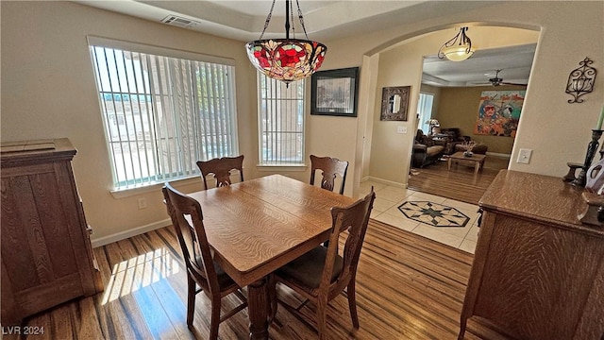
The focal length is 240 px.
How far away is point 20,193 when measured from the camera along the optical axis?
4.93 ft

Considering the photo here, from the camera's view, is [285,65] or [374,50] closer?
[285,65]

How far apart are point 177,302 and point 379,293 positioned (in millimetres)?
1592

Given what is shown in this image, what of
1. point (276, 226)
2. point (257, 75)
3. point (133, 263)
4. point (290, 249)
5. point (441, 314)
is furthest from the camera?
point (257, 75)

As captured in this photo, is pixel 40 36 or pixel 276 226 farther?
pixel 40 36

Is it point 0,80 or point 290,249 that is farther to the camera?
point 0,80

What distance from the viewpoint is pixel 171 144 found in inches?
112

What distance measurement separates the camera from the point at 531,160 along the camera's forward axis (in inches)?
78.4

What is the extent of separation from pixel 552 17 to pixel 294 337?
9.80ft

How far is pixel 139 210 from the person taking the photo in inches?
107

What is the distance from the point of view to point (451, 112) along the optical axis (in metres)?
9.38

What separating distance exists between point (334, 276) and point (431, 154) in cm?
597

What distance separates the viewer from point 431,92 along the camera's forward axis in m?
8.98

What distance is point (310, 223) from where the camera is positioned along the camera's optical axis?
1496 millimetres

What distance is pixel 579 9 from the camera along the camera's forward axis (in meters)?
1.70

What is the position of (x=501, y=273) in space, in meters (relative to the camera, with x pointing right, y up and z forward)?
(1.17, -0.61, 1.39)

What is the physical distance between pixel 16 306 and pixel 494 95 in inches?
450

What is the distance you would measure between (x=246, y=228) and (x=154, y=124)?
6.57 ft

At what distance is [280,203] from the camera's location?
5.96 ft

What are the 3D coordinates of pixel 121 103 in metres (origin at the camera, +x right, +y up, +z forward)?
(-1.85, 0.68, 2.42)

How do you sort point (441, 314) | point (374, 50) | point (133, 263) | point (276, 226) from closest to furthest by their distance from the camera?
point (276, 226)
point (441, 314)
point (133, 263)
point (374, 50)

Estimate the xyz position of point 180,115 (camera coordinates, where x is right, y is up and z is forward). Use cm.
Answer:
(-146, 65, 285)

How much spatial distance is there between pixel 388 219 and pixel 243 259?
258cm
